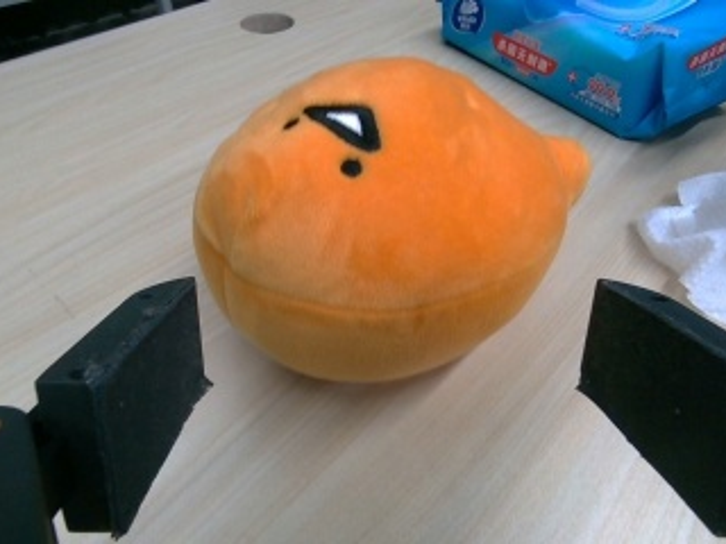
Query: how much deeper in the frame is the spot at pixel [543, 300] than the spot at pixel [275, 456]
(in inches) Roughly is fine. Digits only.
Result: 2
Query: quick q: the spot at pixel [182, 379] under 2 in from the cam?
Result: No.
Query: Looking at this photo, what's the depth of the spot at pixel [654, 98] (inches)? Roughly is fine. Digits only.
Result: 12
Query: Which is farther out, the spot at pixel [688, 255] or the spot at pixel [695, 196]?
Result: spot at pixel [695, 196]
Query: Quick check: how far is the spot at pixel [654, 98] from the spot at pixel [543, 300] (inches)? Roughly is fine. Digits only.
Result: 7
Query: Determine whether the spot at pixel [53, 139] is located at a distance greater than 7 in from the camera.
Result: Yes.
